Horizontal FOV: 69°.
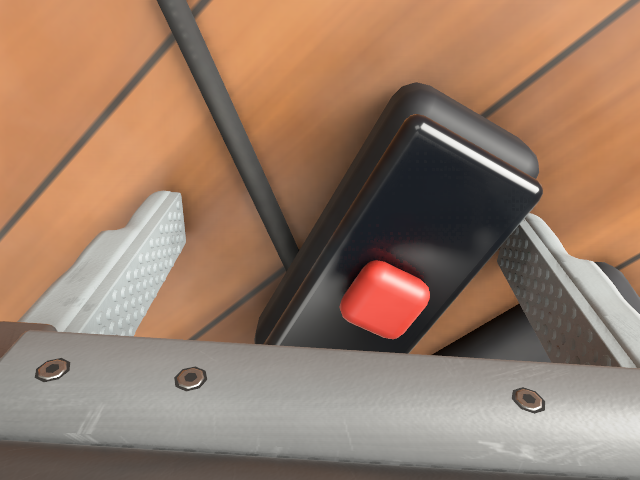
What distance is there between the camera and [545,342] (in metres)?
0.127

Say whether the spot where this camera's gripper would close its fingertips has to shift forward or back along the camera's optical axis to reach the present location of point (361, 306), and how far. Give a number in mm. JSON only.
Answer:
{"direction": "back", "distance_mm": 29}

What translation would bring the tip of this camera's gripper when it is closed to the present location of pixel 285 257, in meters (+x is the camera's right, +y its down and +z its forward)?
(-0.020, 0.011, 0.006)

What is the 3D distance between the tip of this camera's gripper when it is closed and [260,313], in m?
0.053

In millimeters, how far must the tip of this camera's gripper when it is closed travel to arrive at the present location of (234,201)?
39

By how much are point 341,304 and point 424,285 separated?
2.5cm

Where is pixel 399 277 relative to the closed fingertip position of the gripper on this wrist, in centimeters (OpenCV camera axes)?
(1.4, 1.5, -3.2)

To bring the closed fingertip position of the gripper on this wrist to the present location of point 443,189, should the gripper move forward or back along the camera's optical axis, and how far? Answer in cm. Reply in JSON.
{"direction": "back", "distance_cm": 3.9}

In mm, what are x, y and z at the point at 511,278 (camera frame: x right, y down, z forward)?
(63, 13, 154)

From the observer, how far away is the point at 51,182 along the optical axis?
16.3cm

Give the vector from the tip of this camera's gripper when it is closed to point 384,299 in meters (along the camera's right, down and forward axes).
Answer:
(0.010, 0.021, -0.031)

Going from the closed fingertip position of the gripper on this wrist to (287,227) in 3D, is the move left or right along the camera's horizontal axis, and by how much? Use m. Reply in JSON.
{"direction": "left", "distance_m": 0.020}

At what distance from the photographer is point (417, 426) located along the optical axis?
0.065 m

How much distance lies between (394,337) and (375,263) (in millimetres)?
25

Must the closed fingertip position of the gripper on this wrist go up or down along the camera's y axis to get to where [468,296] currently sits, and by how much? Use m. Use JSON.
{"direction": "down", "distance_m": 0.026}

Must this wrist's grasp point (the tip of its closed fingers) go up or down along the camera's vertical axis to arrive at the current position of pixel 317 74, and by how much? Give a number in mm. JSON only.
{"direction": "up", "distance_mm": 46}

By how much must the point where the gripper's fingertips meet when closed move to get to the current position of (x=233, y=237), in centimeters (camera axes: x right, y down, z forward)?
(-4.0, 0.3, 0.8)

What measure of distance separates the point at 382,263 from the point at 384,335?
2.3 centimetres

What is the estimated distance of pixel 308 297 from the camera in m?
0.144

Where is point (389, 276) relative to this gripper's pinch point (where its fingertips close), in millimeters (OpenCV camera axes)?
(11, 14, -33)
